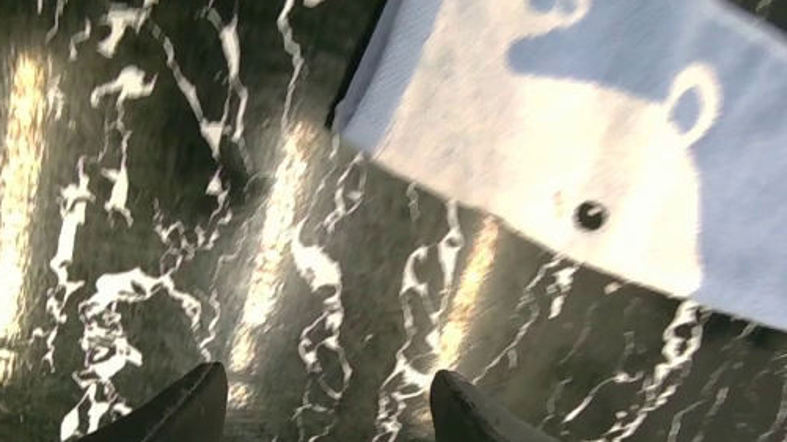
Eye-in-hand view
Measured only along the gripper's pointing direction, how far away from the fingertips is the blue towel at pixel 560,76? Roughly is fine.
approx. 16 cm
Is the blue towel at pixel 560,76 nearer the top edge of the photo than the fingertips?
yes
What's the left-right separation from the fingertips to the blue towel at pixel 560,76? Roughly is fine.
right 10 cm
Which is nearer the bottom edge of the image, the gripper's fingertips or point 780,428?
point 780,428
